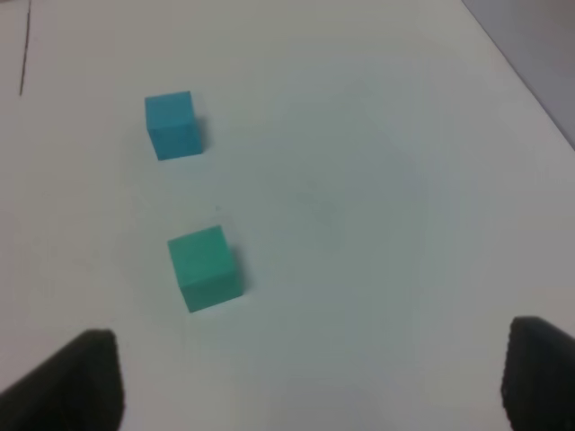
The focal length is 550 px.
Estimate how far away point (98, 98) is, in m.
0.51
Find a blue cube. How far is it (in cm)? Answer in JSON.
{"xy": [172, 124], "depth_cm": 43.2}
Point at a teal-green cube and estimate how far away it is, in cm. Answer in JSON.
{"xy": [205, 268], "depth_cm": 34.8}
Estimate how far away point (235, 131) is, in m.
0.48
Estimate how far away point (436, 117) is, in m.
0.49
